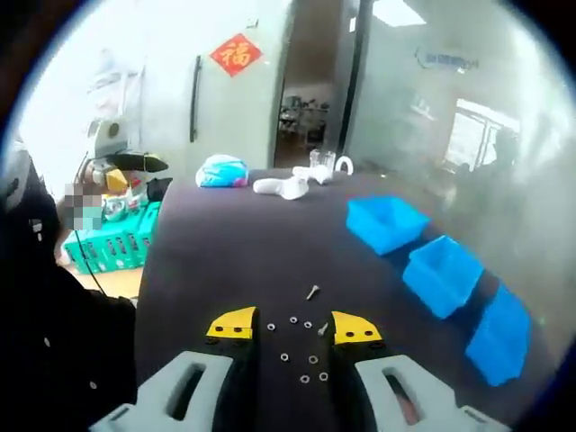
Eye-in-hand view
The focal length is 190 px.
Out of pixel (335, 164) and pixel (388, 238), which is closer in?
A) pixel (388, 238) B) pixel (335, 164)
A
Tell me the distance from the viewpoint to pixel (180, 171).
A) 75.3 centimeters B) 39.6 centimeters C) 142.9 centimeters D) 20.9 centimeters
C
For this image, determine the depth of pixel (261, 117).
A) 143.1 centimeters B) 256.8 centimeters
A
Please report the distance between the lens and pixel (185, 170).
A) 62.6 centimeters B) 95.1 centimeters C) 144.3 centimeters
C
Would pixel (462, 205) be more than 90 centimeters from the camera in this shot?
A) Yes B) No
B
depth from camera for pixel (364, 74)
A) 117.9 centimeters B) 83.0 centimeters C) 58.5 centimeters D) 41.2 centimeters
C
